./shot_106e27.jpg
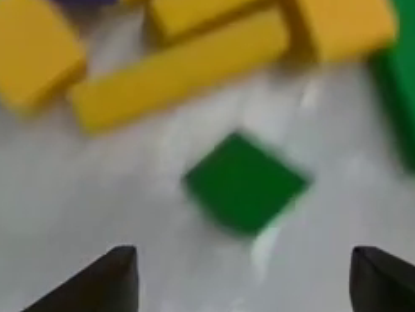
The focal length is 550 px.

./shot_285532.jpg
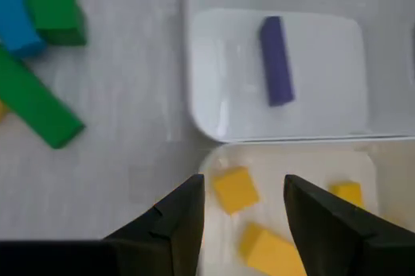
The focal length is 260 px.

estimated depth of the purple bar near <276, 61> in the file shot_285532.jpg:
0.234 m
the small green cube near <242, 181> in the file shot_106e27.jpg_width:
0.031 m
